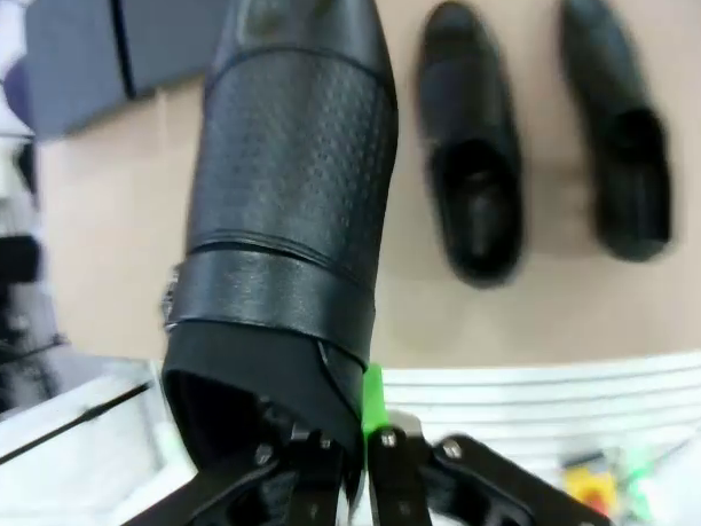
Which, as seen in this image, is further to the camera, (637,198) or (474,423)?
(474,423)

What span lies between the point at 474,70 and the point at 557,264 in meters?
0.194

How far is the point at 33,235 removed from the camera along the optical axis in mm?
1538

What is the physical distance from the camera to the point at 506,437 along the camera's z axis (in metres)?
0.536

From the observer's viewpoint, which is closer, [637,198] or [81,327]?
[637,198]

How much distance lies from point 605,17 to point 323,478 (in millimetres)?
417

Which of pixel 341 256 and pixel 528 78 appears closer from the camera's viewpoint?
pixel 341 256

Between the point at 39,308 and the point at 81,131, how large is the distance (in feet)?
7.074

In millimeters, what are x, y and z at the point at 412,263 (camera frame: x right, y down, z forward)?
(62, 0, 408)

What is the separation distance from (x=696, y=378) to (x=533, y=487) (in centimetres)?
59.4

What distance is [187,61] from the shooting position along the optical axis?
382 mm

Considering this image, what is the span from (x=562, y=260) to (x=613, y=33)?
0.731 ft

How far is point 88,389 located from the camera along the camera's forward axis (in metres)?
1.680

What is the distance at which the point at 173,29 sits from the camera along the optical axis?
372 mm

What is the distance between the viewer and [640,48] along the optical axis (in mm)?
304

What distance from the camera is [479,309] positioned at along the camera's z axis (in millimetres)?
394

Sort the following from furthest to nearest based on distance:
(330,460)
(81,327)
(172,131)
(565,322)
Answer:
1. (81,327)
2. (172,131)
3. (565,322)
4. (330,460)

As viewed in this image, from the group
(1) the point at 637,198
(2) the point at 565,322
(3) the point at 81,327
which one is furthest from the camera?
(3) the point at 81,327

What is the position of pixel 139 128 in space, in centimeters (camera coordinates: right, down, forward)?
(-28.4, -18.1, 49.0)

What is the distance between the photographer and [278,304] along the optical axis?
10.2 cm

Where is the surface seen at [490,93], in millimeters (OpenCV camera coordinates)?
(112, -136, 302)

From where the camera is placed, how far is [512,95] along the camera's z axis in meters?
0.355

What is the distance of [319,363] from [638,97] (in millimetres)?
311
